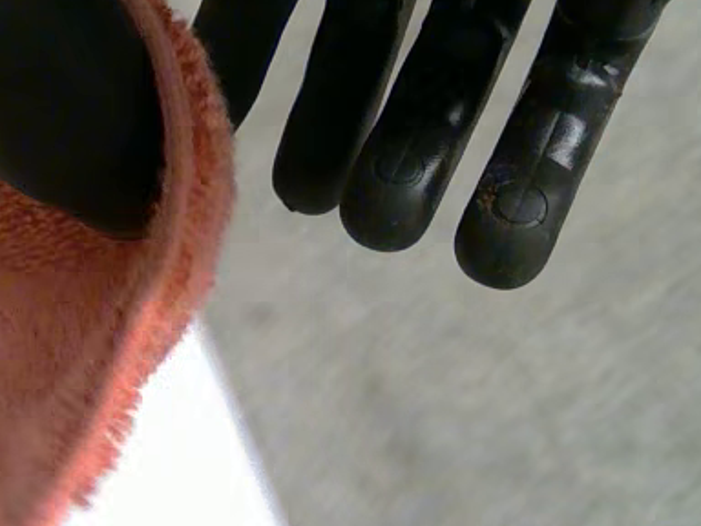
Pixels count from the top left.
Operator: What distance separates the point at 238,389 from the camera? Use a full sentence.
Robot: In this image, the depth of the point at 238,389 is roughly 76 cm.
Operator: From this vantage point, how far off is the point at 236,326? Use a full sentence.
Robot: The estimated depth of the point at 236,326 from the camera is 76 cm.
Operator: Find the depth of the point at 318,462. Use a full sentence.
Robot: The image puts the point at 318,462 at a depth of 74 cm.
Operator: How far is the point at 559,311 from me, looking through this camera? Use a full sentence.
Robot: As far as I can tell, the point at 559,311 is 67 cm from the camera.
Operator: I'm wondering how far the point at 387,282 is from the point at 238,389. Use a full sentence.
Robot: distance from the point at 238,389 to the point at 387,282 is roughly 20 cm
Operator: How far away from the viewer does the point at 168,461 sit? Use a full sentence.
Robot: The camera sees the point at 168,461 at a depth of 65 cm.
